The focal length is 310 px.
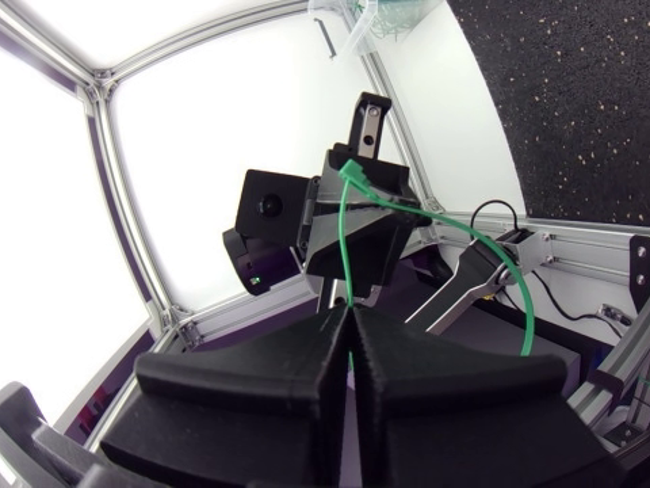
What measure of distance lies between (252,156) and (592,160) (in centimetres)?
71.4

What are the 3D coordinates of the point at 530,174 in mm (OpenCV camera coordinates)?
(331, -111, 410)

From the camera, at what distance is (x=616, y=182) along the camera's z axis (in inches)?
9.89

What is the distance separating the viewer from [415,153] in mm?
769

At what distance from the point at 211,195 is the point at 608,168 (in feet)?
2.632

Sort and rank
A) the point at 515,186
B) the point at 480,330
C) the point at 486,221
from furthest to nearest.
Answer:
the point at 480,330 → the point at 486,221 → the point at 515,186

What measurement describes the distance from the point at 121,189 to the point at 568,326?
1050 mm

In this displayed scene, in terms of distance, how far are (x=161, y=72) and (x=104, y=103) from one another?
185mm

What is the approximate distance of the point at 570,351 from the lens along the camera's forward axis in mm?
1141

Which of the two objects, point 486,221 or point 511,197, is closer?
point 511,197

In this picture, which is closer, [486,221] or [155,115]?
[486,221]

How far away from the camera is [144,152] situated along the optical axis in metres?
0.686

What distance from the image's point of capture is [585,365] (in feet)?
3.477

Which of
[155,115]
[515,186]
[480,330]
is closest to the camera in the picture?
[515,186]

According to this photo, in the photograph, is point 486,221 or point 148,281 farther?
point 148,281

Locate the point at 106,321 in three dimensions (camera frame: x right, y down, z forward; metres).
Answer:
(-0.498, 0.180, 0.552)

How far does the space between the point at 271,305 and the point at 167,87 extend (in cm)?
64.3

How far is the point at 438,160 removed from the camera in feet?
2.270

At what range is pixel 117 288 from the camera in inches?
25.29

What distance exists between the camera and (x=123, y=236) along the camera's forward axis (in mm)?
667

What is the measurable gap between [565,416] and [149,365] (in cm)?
6.3

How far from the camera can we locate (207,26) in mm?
631

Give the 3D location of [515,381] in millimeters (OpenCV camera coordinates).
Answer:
(26, 20, 35)
